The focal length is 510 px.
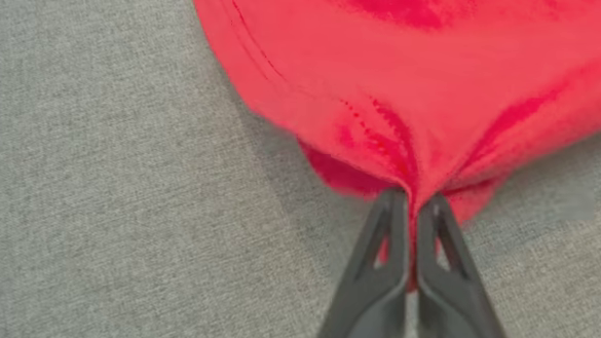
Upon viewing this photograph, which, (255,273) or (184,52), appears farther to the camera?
(184,52)

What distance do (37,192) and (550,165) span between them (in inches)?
7.55

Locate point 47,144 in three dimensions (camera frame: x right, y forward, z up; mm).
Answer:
(-93, 207, 9)

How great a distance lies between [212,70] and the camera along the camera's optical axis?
216mm

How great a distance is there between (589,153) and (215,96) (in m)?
0.15

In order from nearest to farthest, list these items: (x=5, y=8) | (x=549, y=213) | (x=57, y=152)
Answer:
(x=549, y=213) → (x=57, y=152) → (x=5, y=8)

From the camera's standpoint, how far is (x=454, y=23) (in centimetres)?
21.3

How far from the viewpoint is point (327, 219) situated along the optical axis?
0.18 m

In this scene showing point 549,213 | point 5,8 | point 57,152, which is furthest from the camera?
point 5,8

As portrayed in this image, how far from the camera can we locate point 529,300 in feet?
0.55

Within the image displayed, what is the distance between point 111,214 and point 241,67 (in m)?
0.07

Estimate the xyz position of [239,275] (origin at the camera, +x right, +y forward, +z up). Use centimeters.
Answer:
(-2.0, 18.0, -3.7)

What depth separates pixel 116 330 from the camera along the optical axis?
176 mm

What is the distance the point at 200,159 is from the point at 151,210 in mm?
25

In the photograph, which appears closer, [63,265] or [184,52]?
[63,265]

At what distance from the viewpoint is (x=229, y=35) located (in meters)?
0.22

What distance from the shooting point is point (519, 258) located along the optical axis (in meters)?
0.17

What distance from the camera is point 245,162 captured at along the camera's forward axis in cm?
19.7

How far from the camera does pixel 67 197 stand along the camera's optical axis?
197mm

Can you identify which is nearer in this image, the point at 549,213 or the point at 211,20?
the point at 549,213

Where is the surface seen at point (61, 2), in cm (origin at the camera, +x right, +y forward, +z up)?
(-10.3, 24.0, 7.3)

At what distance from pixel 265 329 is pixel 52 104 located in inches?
4.85

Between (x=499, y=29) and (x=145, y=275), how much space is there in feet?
0.57
